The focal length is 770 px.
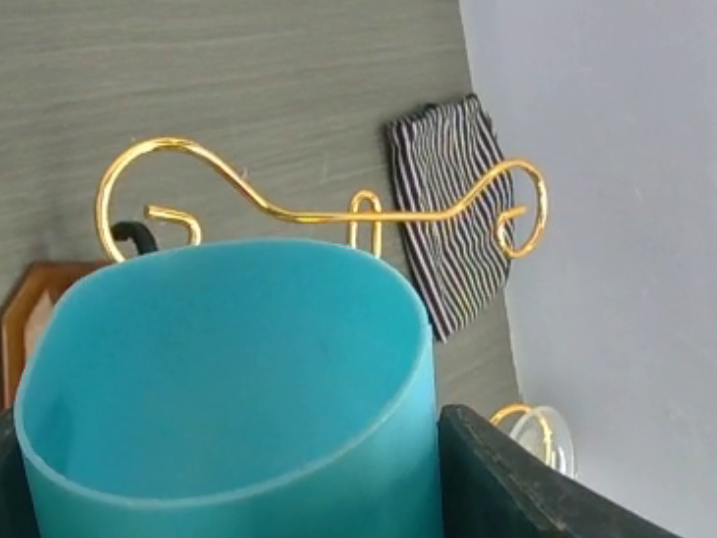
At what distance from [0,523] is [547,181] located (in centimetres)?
83.1

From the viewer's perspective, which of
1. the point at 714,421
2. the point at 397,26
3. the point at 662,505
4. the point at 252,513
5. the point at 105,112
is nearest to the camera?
the point at 252,513

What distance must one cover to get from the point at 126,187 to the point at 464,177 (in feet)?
1.238

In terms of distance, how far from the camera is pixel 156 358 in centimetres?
14.8

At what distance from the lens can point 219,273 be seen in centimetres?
15.3

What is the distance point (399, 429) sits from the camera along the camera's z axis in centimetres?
10.6

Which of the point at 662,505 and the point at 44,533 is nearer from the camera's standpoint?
the point at 44,533

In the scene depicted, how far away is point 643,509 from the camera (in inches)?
35.08

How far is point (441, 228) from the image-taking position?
0.779 metres

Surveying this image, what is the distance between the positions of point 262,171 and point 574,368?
46.5cm

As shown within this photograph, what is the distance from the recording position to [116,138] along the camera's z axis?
0.540m

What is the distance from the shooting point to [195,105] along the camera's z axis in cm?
59.1

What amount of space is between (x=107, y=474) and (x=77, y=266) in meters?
0.398

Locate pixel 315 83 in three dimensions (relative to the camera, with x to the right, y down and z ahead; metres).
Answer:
(-0.039, -0.161, 0.684)

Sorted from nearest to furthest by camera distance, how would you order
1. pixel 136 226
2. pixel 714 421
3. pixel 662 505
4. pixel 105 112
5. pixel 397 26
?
pixel 136 226, pixel 105 112, pixel 397 26, pixel 714 421, pixel 662 505

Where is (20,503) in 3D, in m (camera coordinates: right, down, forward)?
(-0.051, 0.036, 0.109)

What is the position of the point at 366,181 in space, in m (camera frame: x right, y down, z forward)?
(0.005, -0.080, 0.727)

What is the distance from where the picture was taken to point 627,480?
2.939ft

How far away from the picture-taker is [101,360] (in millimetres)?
140

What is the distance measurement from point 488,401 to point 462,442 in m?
0.751

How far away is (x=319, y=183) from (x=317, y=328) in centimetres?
53.8

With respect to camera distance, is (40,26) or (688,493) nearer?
(40,26)
